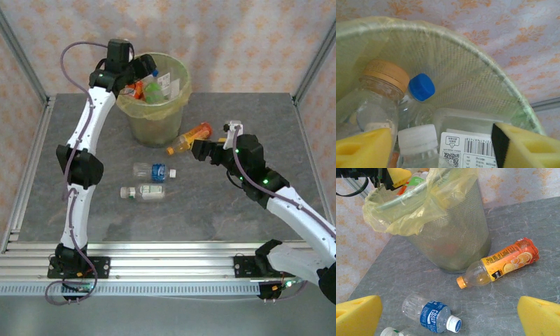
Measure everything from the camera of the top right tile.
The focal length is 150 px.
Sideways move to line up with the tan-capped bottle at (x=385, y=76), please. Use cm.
left 4.7 cm
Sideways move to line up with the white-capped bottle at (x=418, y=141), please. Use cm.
left 1.7 cm
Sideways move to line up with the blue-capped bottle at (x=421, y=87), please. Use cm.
left 2.3 cm
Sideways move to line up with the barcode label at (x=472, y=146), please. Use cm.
right 3.2 cm
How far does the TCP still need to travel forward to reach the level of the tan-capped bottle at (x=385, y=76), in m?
roughly 0.047 m
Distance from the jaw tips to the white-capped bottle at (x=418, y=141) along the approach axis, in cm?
roughly 1.2 cm
